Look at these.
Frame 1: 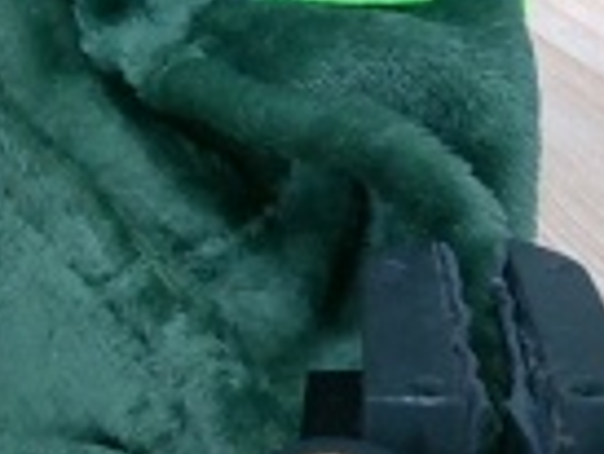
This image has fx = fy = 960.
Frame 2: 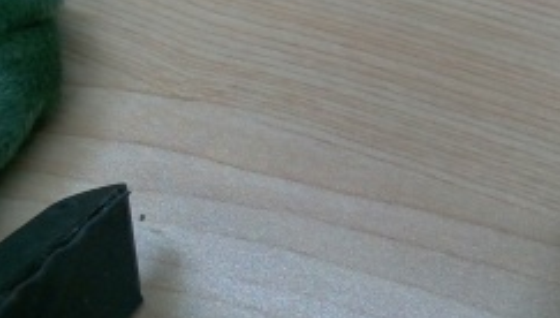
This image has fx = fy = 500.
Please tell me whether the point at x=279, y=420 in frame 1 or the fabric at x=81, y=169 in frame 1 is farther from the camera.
The fabric at x=81, y=169 in frame 1.
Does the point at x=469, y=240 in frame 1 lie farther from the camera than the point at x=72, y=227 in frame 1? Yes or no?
No.
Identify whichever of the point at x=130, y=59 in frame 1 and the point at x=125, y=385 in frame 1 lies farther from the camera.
The point at x=130, y=59 in frame 1.
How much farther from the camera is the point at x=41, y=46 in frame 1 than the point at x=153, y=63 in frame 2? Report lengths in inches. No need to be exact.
1 in.
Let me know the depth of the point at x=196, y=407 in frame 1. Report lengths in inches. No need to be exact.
Approx. 4 in.
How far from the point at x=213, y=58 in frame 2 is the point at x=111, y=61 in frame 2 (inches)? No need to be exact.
Approx. 1 in.
